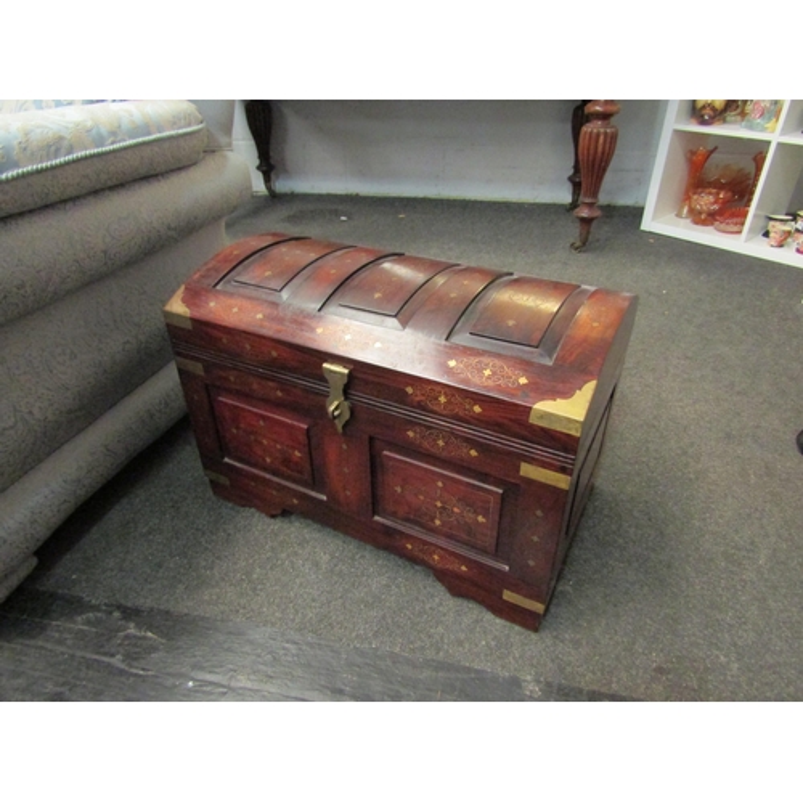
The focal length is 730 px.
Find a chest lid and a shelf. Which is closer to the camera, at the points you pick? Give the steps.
Chest lid: pixel (419, 317), depth ≈ 116.5 cm
Shelf: pixel (725, 130), depth ≈ 224.6 cm
Compare the depths: 116.5 < 224.6
Closer: chest lid
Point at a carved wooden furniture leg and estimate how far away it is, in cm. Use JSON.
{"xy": [595, 163], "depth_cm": 218.3}
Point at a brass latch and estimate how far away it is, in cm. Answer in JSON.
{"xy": [336, 394], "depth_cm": 118.0}
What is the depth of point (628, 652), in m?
1.22
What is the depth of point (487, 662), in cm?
121.1
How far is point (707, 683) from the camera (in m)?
1.17
